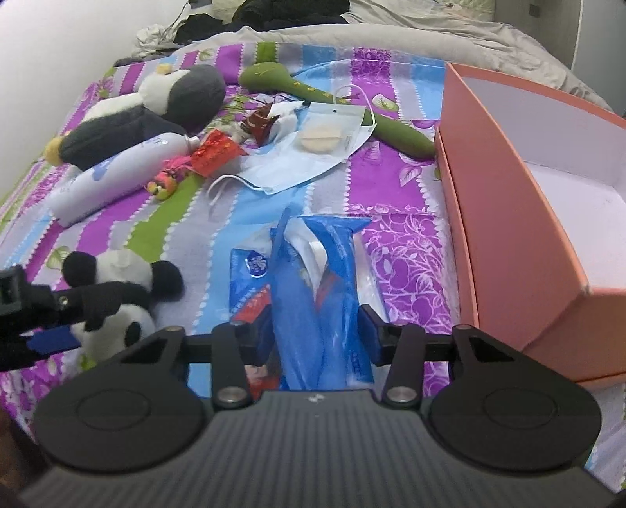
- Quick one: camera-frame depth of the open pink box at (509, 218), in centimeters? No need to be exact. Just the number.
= 12
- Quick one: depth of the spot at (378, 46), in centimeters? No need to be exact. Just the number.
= 51
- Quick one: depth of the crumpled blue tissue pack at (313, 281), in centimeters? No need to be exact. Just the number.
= 15
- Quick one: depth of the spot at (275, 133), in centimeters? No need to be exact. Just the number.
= 36
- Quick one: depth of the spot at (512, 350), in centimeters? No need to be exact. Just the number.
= 7
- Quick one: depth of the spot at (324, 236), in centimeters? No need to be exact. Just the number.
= 16
